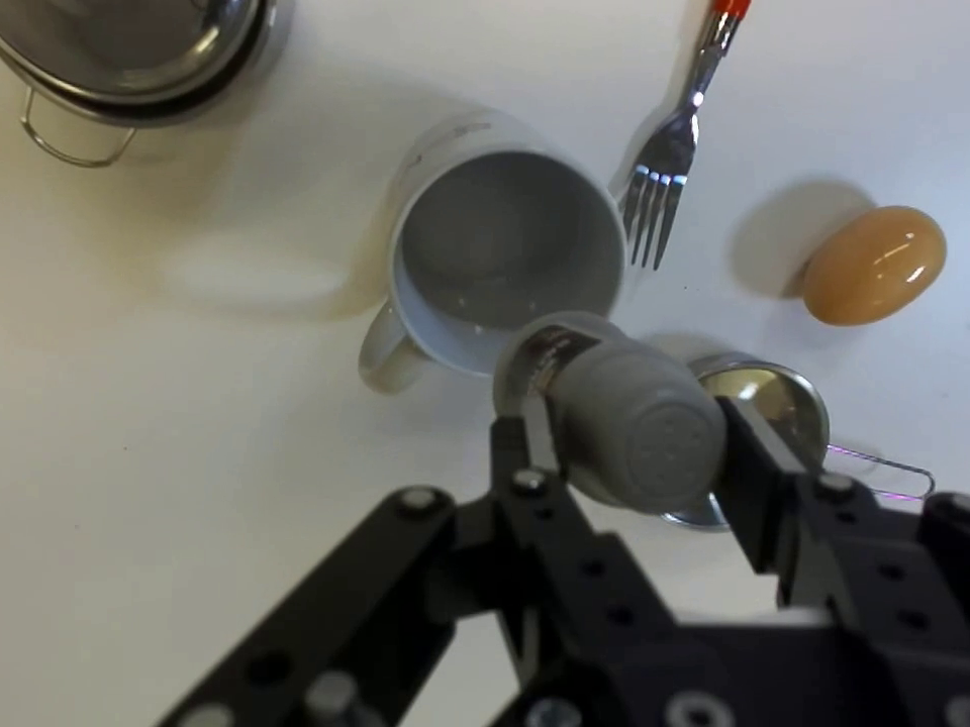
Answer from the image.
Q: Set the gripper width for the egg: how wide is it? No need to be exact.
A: 0.04 meters
